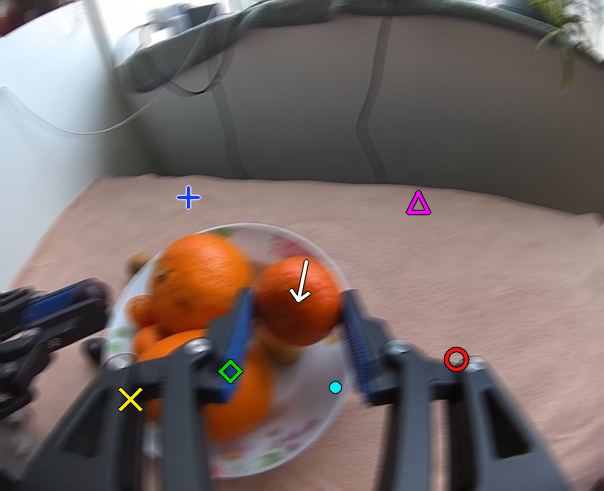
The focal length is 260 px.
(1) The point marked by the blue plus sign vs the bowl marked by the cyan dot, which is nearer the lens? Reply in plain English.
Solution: It's the bowl marked by the cyan dot.
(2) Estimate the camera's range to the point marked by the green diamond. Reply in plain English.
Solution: That's 7.3 cm.
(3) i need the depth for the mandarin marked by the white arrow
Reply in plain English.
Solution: Depth: 10.3 cm.
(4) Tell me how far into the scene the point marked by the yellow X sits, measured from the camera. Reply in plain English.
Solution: Close to 5.4 cm.
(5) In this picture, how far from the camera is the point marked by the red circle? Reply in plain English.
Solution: It's about 13.8 cm away.
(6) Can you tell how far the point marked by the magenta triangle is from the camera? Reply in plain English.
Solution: The camera is 22.8 cm from the point marked by the magenta triangle.
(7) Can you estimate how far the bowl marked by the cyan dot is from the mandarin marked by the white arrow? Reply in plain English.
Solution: Best guess: 5.6 cm.
